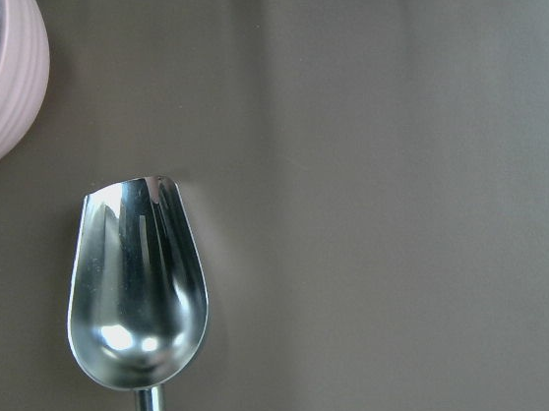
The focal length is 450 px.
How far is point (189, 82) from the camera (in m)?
0.344
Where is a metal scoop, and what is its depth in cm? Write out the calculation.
Location: (138, 295)
Edge pixels: (69, 306), (205, 321)
Span in the image = √((205 - 69)² + (321 - 306)²) = 137 px
True span ≈ 9.6 cm
Distance from the camera = focal length · true span / span in the image = 450 · 9.6 / 137 = 31.5 cm
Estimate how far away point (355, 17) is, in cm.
33.7
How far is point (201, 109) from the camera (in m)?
0.343
